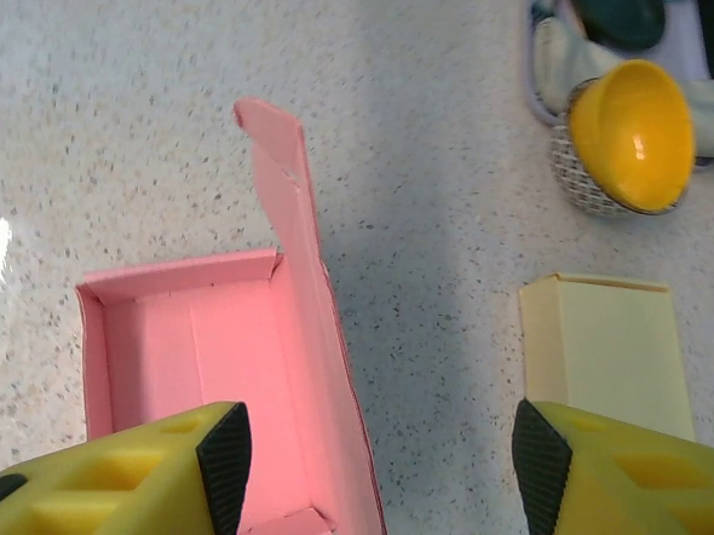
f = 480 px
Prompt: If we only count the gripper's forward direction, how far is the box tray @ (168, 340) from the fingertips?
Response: 15.5 cm

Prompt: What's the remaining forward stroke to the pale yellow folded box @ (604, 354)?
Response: 18.7 cm

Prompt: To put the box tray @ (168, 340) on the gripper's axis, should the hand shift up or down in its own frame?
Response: down

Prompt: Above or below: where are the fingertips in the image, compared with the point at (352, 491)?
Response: above

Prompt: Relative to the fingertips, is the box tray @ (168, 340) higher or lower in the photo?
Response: higher

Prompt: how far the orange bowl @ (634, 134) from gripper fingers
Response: 37.5 cm

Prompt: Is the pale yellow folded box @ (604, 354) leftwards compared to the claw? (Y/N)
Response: N

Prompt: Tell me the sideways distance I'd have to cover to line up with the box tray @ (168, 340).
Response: left 12.3 cm

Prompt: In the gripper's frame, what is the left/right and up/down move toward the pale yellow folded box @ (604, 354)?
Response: right 15.2 cm, then down 13.2 cm

